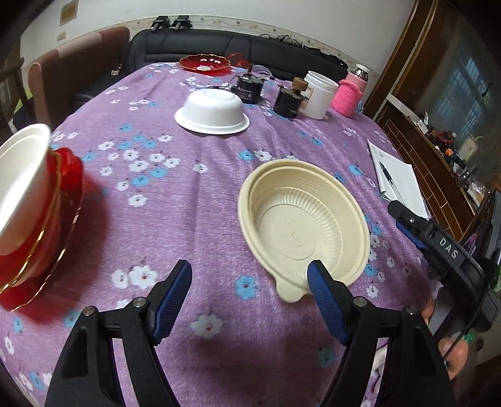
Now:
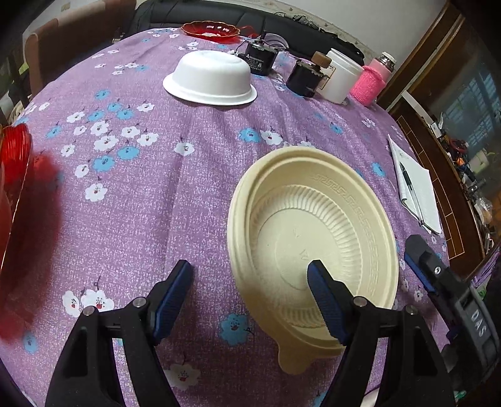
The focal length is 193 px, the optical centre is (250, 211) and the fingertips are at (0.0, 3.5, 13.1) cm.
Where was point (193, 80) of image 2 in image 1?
[199, 116]
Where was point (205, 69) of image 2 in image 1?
[208, 106]
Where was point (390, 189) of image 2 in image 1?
[367, 184]
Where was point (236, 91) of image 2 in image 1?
[233, 122]
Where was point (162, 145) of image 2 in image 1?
[184, 166]
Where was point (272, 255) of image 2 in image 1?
[271, 236]
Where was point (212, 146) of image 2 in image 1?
[220, 165]
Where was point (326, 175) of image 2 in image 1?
[303, 177]
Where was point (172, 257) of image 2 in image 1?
[199, 239]
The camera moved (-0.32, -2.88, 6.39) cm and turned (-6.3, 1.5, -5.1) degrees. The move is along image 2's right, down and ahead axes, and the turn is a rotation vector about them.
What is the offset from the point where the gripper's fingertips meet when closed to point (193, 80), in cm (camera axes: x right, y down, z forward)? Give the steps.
Match in image 1: (199, 116)
Lens distortion: too large to triangulate
Depth ≈ 17.9 cm
Right of the camera ≈ -6.5 cm
Down from the camera ≈ -15.1 cm
Offset = (right, down, depth) - fingertips = (-6.5, -15.1, 17.9) - (0.0, 3.5, 13.1) = (-6.5, -18.6, 4.8) cm
Between the fingers? no
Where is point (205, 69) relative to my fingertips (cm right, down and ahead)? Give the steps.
Match in image 1: (208, 106)
Lens distortion: too large to triangulate
Depth ≈ 17.0 cm
Right of the camera ≈ -5.0 cm
Down from the camera ≈ -16.1 cm
Offset = (right, down, depth) - fingertips = (-5.0, -16.1, 17.0) - (0.0, 3.5, 13.1) = (-5.0, -19.6, 3.9) cm
Between the fingers? no
